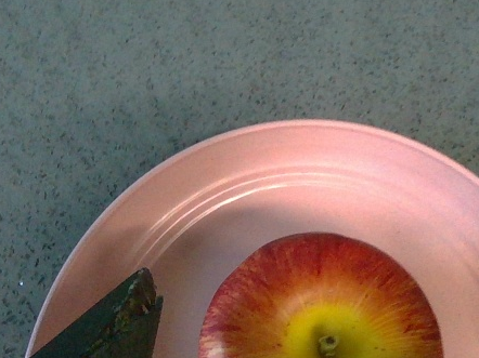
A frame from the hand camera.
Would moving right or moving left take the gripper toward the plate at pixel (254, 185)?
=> left
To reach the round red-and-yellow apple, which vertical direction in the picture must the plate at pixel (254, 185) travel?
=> down
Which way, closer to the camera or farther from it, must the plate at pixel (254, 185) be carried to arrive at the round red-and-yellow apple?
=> closer
